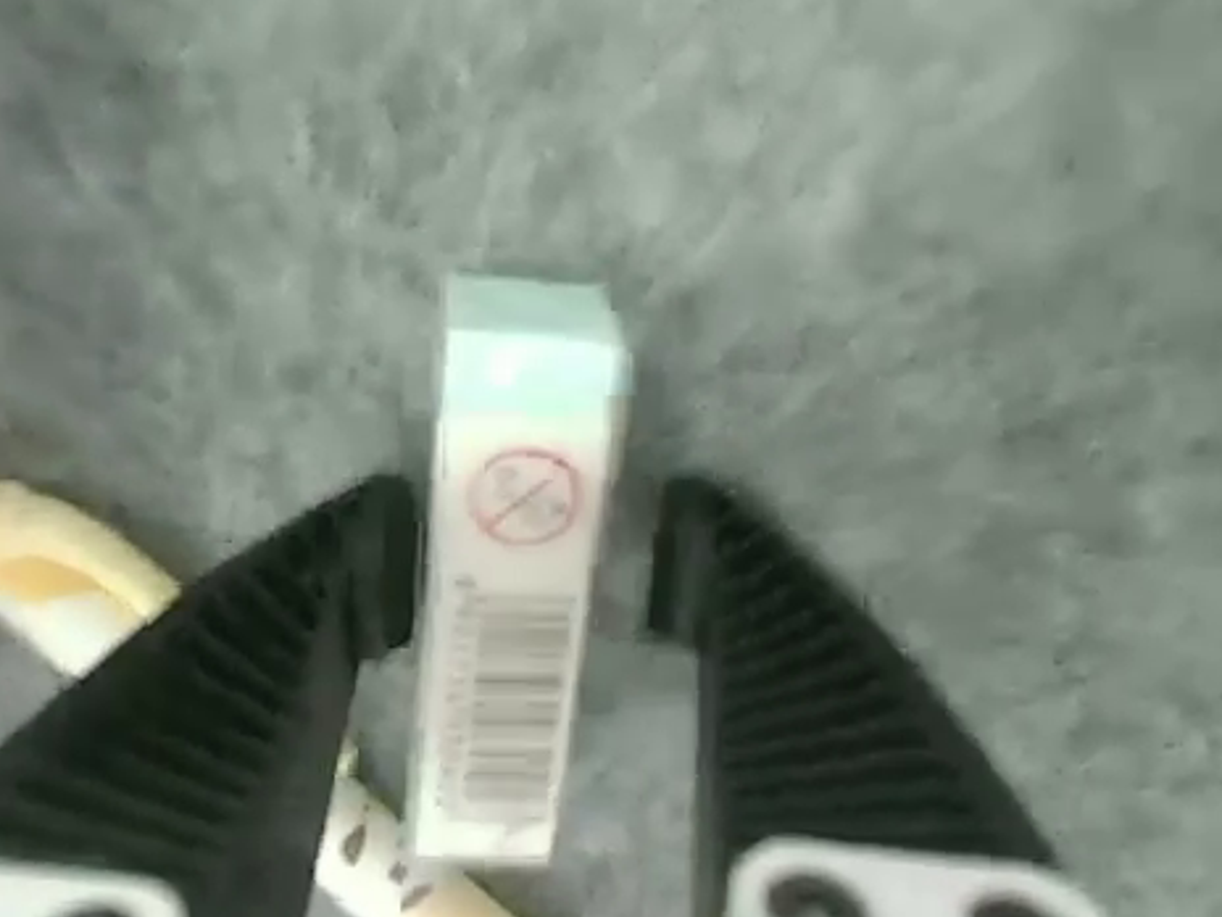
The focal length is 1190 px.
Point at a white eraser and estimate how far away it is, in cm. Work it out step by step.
Location: (517, 710)
Endpoints: (427, 567), (589, 579)
Size in pixels = sqrt((589 - 427)^2 + (579 - 567)^2) = 162 px
Physical size: about 1.5 cm
Distance = focal length * physical size / size in pixels = 1190 * 1.5 / 162 = 11.0 cm
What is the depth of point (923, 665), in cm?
13.1
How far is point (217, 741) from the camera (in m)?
0.088
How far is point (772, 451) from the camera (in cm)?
12.1
